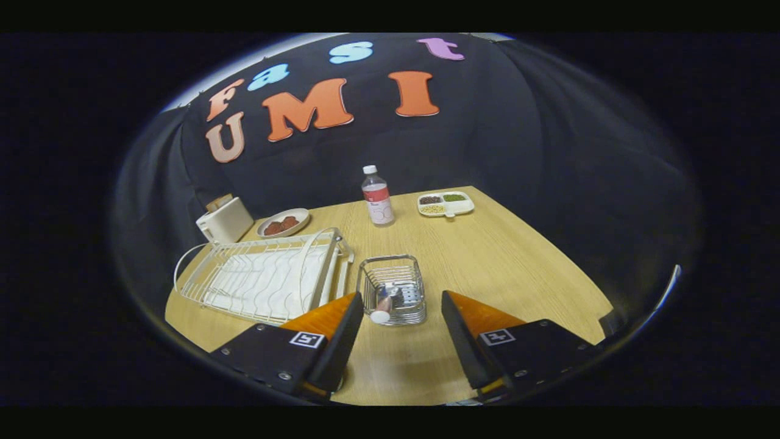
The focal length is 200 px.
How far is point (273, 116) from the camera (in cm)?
54.9
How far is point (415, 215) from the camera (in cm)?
57.5
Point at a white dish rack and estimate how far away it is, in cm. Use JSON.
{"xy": [258, 279], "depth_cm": 36.8}
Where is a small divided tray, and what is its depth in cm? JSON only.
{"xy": [442, 208], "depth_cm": 56.5}
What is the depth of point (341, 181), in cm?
73.7
